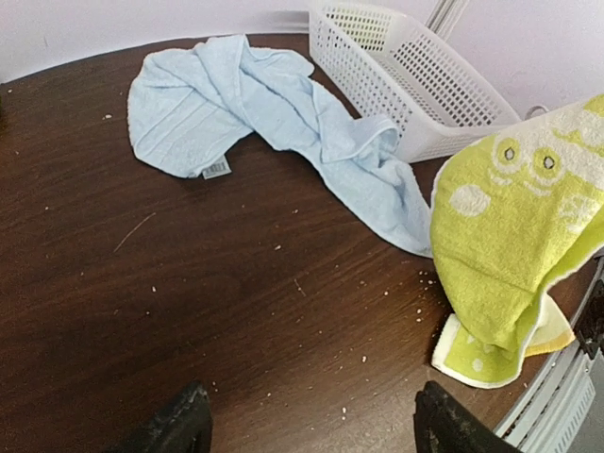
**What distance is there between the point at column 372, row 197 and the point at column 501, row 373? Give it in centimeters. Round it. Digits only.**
24

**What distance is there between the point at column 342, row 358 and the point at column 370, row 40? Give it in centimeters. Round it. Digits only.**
57

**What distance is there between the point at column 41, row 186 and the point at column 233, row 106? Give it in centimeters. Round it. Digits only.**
25

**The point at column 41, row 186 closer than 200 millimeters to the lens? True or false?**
false

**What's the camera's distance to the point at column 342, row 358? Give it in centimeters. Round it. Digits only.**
26

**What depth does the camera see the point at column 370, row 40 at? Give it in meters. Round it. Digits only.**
0.54

